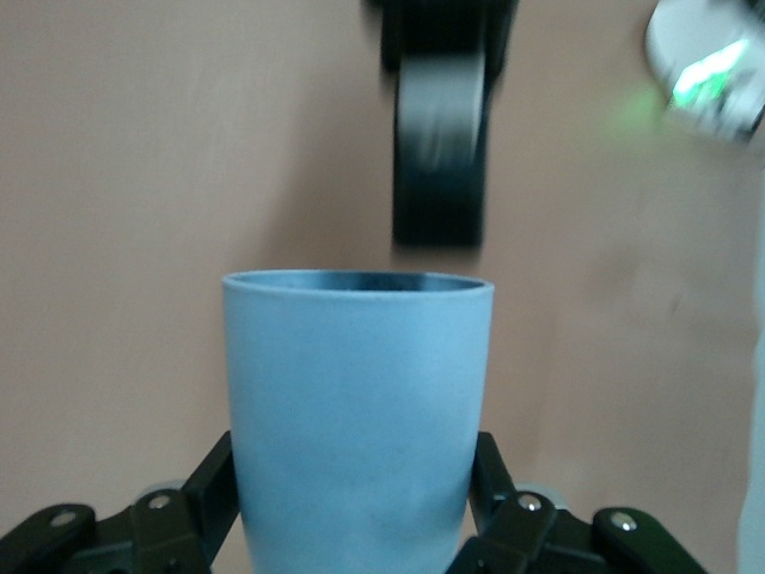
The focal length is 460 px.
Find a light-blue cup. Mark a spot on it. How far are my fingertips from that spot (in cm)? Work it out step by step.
Where the fingertips would meet: at (357, 467), depth ≈ 16.4 cm
Light-blue cup: at (356, 367), depth ≈ 10.1 cm
Forward = object depth - fingertip depth = 10.1 - 16.4 = -6.3 cm
Right of the fingertips ≈ 0.4 cm
Down from the fingertips ≈ -4.6 cm
Total distance = sqrt(forward^2 + right^2 + down^2) = sqrt((-6.3)^2 + 0.4^2 + (-4.6)^2) = 7.8 cm
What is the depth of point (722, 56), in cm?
62.0
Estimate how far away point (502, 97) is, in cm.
57.1
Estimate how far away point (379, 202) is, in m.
0.51
